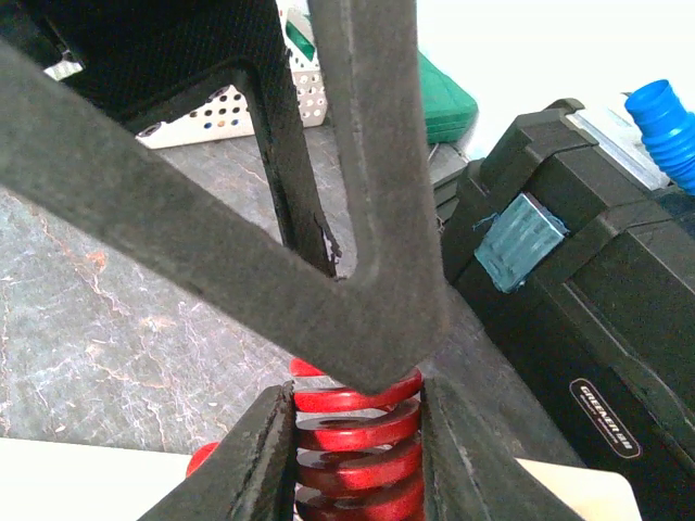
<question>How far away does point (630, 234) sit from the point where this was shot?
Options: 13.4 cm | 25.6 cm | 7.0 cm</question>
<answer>25.6 cm</answer>
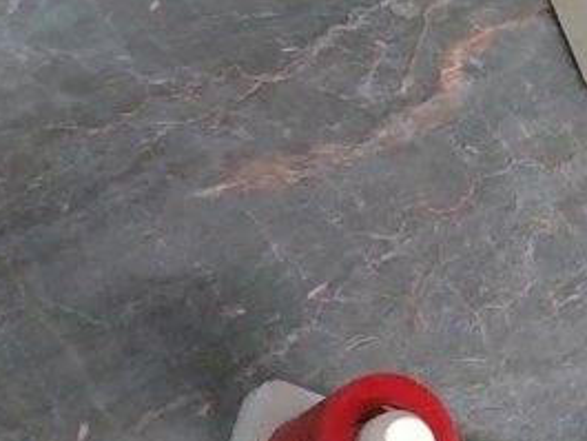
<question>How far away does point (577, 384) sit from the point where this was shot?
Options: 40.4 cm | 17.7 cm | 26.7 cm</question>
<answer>26.7 cm</answer>
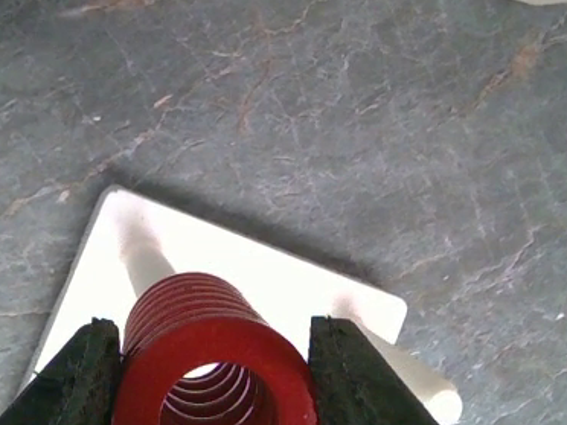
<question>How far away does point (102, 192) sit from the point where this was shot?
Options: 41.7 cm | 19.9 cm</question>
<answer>19.9 cm</answer>
